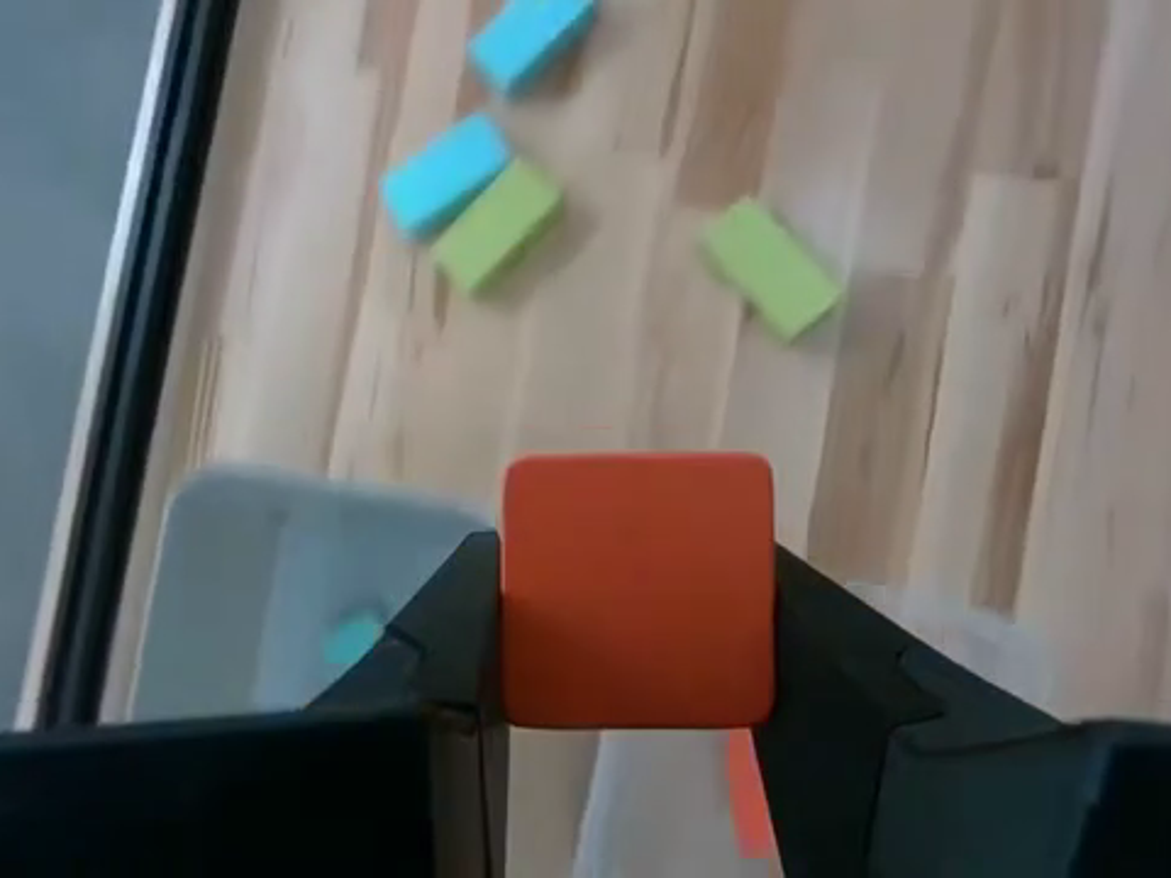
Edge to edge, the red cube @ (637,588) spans 3.0cm.
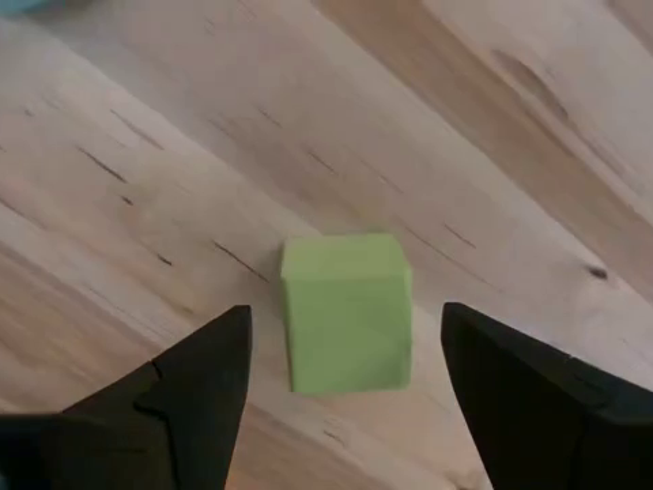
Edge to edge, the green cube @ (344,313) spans 3.0cm.
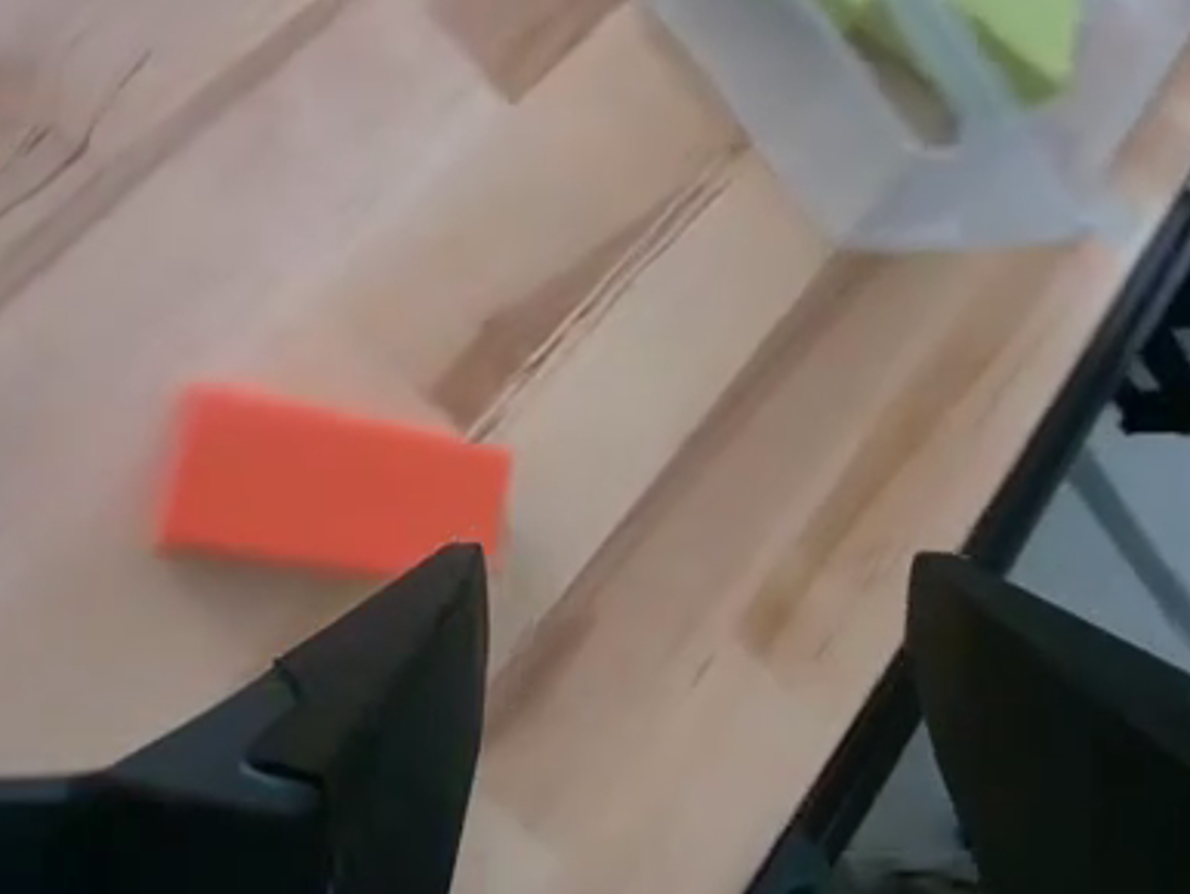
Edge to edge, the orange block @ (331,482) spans 2.9cm.
